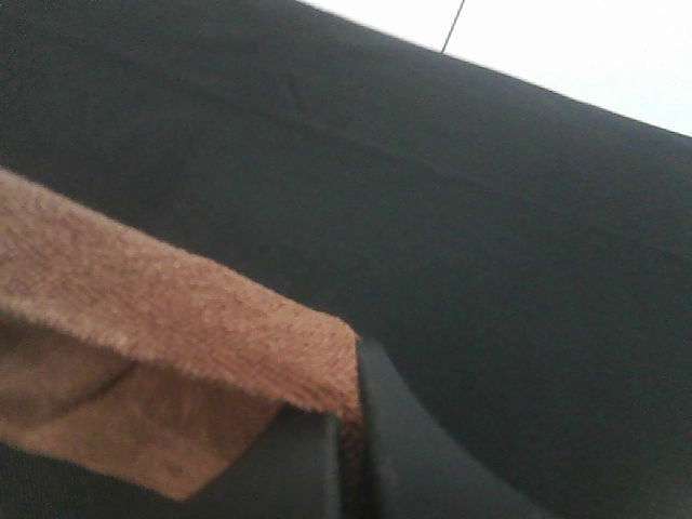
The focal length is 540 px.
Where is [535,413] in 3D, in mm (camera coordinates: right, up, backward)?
(141, -128, -404)

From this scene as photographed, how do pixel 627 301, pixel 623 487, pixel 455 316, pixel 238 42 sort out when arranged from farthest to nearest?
pixel 238 42 → pixel 627 301 → pixel 455 316 → pixel 623 487

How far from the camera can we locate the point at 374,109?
2.134 feet

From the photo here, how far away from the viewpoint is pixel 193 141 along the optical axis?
0.517 metres

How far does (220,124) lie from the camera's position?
547 mm

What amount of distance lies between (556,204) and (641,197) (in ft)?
0.444

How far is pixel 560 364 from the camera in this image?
1.464ft

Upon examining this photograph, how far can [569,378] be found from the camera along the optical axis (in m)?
0.436

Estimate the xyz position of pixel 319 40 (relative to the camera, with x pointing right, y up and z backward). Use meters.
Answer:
(-0.036, 0.274, -0.742)

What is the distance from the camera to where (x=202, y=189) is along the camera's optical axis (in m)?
0.472

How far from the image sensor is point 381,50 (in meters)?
0.752

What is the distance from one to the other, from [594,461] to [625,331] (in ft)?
0.500

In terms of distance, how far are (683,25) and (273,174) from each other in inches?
23.34

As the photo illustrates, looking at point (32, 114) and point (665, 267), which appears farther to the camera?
point (665, 267)

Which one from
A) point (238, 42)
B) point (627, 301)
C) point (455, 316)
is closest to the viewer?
point (455, 316)

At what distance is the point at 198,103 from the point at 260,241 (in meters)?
0.202

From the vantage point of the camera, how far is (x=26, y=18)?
1.940 feet

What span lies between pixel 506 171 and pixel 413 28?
0.302 metres

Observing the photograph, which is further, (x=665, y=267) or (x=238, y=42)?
(x=238, y=42)

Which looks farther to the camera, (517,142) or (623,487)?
(517,142)

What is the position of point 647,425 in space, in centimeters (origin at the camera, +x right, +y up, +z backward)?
(23.2, -14.3, -42.2)

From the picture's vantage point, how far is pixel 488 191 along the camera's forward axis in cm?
59.3

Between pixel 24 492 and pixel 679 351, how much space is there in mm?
511
